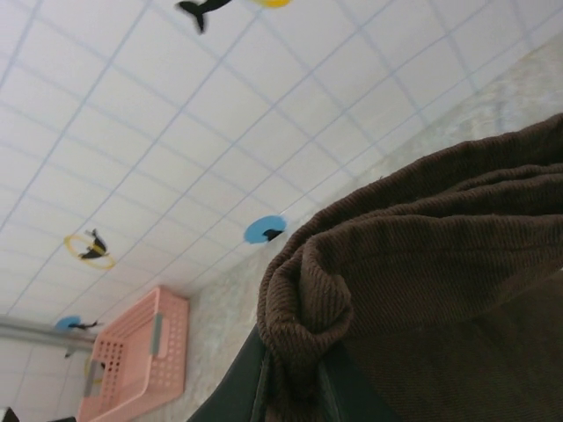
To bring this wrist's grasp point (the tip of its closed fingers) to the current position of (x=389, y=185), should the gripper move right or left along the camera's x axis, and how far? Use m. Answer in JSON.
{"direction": "right", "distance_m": 0.037}

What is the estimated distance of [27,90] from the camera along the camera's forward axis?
0.39 metres

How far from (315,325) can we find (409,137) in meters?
0.48

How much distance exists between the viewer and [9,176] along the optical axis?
476mm

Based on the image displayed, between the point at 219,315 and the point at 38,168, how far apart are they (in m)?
0.39

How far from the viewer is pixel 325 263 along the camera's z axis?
10.5 centimetres

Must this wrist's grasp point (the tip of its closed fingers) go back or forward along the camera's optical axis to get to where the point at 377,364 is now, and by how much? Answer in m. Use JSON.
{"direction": "forward", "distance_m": 0.044}

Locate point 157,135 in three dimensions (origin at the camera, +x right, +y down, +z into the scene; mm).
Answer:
(-170, -101, 456)

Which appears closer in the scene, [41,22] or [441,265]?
[441,265]

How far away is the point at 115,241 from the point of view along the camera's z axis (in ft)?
1.98

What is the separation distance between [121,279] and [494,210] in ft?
2.32

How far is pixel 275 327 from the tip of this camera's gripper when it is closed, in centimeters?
1.9

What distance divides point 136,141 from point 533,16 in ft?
1.66

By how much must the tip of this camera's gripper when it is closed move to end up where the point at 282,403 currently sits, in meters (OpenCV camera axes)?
(-0.002, 0.010, -0.014)

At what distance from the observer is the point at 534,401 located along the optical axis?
17.1 centimetres

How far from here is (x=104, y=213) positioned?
1.808ft

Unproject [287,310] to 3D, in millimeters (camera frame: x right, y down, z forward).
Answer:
(0, 24, 83)

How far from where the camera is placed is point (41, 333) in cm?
77.9

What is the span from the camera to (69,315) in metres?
0.78

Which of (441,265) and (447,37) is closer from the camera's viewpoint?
(441,265)

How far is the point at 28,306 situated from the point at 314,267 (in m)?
0.86

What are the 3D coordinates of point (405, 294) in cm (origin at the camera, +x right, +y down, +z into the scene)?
(4.4, 3.0, 12.6)

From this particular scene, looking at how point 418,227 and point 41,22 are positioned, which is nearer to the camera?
point 418,227

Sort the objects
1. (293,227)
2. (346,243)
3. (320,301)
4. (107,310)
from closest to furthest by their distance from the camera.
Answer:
1. (320,301)
2. (346,243)
3. (293,227)
4. (107,310)

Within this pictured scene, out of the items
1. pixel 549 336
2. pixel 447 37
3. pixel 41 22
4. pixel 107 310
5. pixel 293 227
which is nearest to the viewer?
pixel 549 336

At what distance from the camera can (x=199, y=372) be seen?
638mm

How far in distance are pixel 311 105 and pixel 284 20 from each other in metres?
0.11
